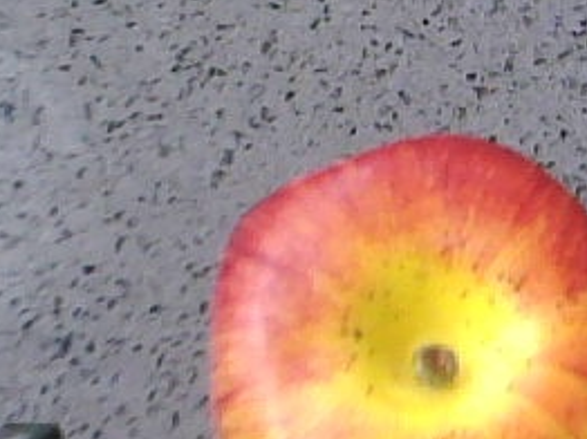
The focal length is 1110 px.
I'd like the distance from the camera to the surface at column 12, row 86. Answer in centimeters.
23.4

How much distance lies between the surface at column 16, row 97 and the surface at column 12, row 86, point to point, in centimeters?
0.3

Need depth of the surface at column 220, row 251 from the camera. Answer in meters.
0.221

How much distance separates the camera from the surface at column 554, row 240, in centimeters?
15.3

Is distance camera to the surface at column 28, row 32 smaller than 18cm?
nope

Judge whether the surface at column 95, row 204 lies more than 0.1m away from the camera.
yep

